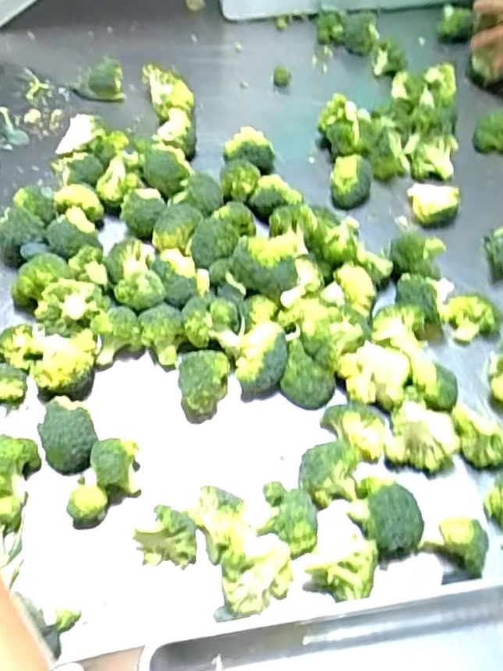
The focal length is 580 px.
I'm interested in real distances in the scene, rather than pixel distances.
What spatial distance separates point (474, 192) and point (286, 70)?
12.27 inches

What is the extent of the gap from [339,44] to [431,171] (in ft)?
0.98

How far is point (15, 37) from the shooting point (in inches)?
34.99

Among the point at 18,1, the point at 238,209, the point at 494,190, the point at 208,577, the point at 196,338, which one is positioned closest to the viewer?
the point at 208,577

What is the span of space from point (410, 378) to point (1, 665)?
41.1cm

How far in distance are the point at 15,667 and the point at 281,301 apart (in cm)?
39.8

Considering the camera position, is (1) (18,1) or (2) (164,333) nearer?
(2) (164,333)

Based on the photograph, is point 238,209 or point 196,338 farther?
point 238,209

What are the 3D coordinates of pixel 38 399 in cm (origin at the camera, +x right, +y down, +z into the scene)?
(-20.6, 6.2, 55.9)

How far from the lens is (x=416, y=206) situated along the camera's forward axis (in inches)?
26.25

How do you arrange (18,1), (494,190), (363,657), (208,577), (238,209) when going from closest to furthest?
(363,657) < (208,577) < (238,209) < (494,190) < (18,1)

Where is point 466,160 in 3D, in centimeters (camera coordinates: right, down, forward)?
(27.9, -22.7, 75.2)

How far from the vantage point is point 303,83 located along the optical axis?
82.6 centimetres

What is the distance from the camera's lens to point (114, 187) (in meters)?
0.66

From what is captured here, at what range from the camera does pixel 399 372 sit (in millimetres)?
536

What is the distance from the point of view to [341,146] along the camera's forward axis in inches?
28.21

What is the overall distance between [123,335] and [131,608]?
234mm

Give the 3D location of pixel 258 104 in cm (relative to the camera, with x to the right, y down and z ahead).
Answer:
(0.9, -33.0, 82.3)

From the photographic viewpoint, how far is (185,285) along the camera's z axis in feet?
1.85

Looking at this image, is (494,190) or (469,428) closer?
(469,428)

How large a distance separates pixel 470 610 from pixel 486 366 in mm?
278

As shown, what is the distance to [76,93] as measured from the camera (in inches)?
31.15

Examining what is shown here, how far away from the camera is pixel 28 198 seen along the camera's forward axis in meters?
0.65
